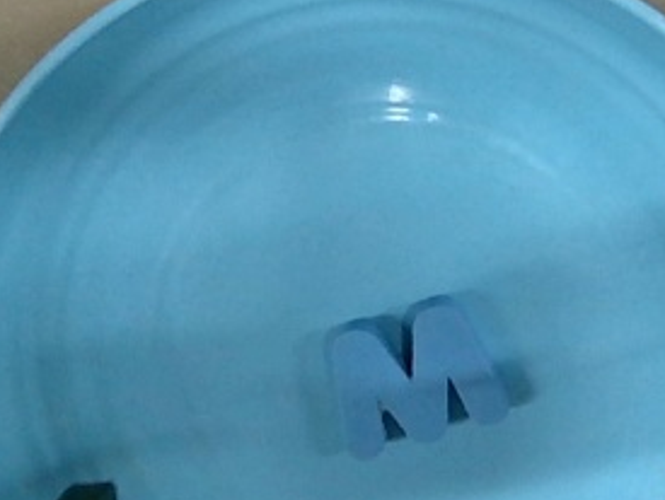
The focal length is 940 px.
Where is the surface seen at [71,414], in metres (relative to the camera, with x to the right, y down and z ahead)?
(-0.059, 0.037, 0.230)

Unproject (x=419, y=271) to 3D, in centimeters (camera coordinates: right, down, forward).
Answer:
(2.0, 0.5, 21.4)

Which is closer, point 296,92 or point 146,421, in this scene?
point 296,92

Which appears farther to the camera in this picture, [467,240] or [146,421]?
[146,421]

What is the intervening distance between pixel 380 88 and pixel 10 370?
4.10 inches

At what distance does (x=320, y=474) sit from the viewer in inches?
9.07

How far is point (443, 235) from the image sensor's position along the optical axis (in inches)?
8.29

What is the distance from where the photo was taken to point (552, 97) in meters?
0.196

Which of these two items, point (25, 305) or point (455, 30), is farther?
point (25, 305)

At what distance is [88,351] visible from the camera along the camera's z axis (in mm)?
227

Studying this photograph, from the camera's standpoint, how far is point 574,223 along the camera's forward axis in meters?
0.206

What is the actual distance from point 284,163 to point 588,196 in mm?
68

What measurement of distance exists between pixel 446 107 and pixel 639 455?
94 mm

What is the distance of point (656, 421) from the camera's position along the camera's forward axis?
214 mm

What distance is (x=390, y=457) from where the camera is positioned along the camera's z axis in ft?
0.745

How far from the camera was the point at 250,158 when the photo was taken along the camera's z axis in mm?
211

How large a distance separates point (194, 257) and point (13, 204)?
4.0 centimetres

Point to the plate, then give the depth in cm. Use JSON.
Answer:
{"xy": [165, 196], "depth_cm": 21.5}
